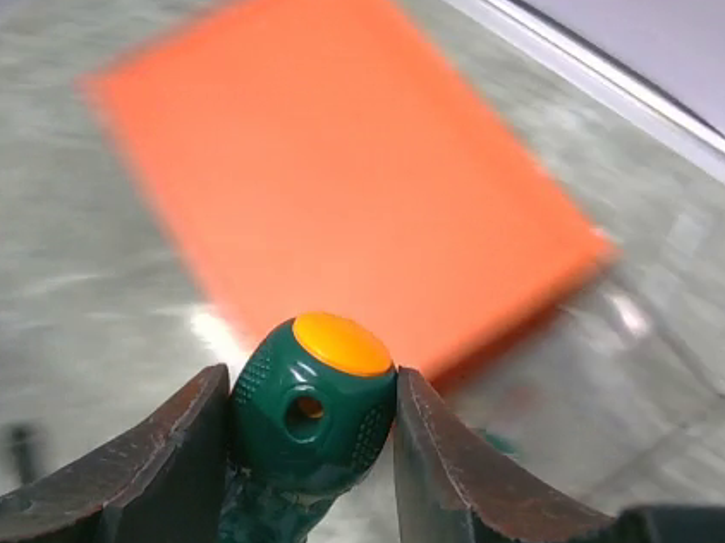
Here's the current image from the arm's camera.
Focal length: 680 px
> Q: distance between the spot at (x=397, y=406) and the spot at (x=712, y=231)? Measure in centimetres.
about 42.4 centimetres
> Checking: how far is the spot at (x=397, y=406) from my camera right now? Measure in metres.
about 0.132 metres
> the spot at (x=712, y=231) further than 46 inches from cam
no
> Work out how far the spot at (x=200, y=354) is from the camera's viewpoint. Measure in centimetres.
about 45.6 centimetres
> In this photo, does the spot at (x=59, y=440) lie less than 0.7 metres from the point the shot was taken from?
yes
